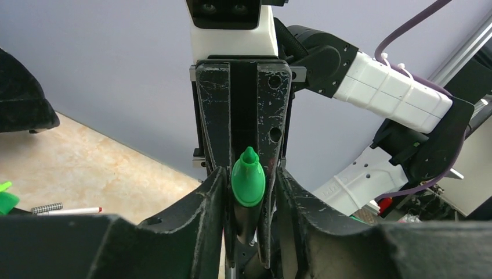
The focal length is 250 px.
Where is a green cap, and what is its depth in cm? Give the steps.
Location: (248, 174)
Edge pixels: (231, 176), (264, 176)
Span in the image = 264 - 231 = 33 px
Physical span: about 1.6 cm
Depth = focal length * physical span / span in the image = 250 * 1.6 / 33 = 12.1 cm
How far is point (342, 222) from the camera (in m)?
0.07
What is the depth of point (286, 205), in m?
0.09
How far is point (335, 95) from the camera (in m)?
0.28
